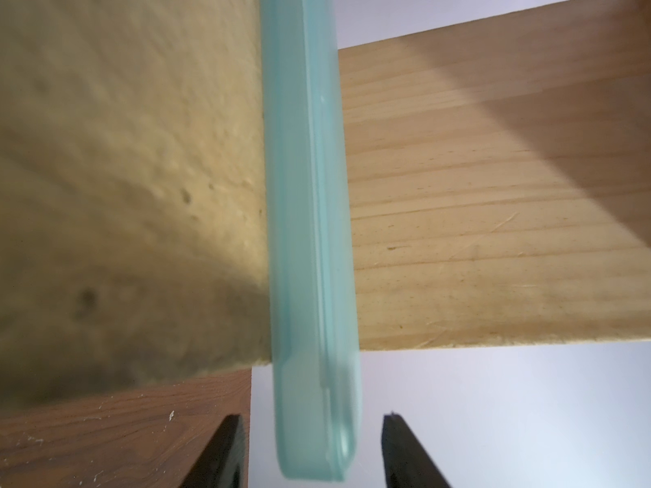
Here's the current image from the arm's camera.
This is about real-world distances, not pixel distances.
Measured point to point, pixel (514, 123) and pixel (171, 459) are 17 in apart.
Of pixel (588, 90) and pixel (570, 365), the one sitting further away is pixel (570, 365).
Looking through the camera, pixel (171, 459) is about 12 in away.
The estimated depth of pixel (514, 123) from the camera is 7 in.
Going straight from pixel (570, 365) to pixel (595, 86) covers 20 in.
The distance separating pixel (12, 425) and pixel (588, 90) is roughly 16 in.
